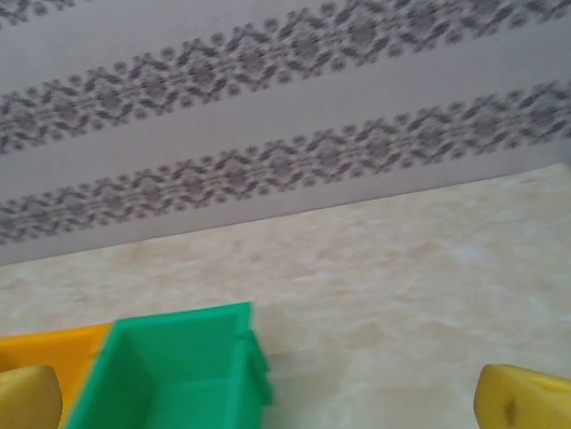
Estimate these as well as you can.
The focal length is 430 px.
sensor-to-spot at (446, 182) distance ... 0.532 m
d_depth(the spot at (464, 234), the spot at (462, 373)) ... 0.130 m
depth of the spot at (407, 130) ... 0.499 m
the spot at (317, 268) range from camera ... 0.463 m
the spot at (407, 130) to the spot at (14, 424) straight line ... 0.485 m
